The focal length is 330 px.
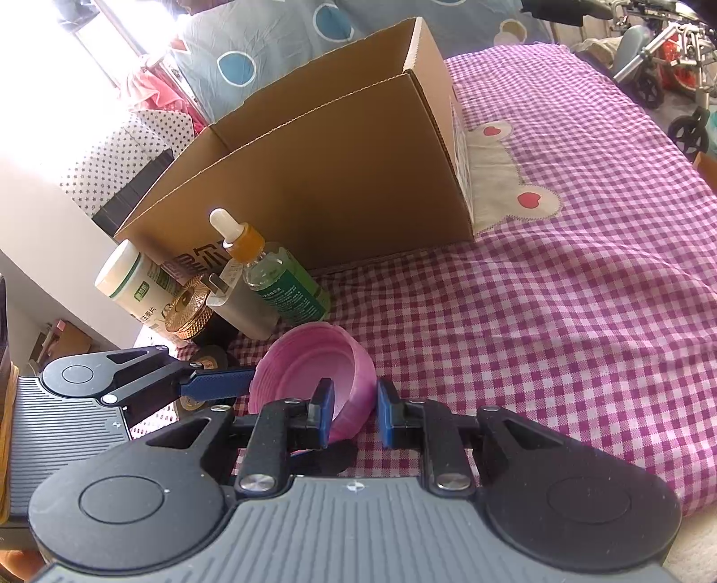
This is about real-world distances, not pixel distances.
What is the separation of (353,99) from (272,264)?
3.77 inches

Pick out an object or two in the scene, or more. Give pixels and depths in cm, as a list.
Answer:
- purple checked cloth (559, 292): 14.6 cm

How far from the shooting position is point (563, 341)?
129 millimetres

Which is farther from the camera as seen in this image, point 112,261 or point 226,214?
point 112,261

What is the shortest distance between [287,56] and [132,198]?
92.0 centimetres

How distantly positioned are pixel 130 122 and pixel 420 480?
1398 mm

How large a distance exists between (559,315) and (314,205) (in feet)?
0.472

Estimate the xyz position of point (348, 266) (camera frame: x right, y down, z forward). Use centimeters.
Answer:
(-0.6, -2.8, 22.8)

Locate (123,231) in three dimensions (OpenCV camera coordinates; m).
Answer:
(-0.211, -0.069, 0.244)

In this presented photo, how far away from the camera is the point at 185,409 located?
206mm

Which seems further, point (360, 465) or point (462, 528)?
point (360, 465)

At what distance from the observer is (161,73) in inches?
49.17

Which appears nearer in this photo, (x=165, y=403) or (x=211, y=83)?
(x=165, y=403)

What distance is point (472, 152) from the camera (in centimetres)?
24.2

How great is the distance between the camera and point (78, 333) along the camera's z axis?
777 mm

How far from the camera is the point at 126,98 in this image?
1.256m

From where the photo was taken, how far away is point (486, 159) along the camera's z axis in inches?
9.00

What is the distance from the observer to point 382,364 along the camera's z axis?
17.3cm
